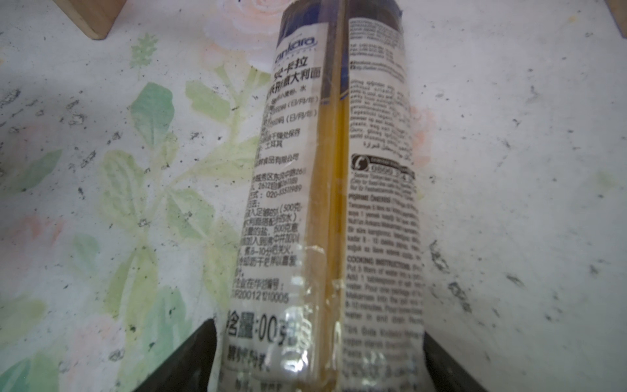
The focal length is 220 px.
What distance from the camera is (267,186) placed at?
98 mm

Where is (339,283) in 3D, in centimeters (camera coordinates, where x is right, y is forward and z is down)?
(1.1, 7.3, 2.4)

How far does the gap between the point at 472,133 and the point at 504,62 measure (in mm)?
58

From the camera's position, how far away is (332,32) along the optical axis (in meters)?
0.119

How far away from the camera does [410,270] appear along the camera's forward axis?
7.6cm

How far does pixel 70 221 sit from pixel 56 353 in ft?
0.215

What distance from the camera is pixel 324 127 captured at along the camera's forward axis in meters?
0.097

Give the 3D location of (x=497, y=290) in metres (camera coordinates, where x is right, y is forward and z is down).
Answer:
(0.087, 0.100, 0.036)

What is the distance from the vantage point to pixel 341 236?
78mm

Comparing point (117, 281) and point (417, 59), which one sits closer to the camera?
point (117, 281)

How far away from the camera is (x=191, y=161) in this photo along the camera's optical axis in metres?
0.136

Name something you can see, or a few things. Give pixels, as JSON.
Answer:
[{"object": "clear pack", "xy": [325, 170]}]

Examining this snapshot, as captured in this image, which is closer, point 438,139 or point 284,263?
point 284,263

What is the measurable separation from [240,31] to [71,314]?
20.0 cm

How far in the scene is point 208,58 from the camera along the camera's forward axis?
0.163 metres

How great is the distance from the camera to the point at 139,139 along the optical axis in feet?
0.475

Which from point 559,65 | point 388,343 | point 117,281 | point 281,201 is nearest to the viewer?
point 388,343

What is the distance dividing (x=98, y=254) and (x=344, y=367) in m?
0.140
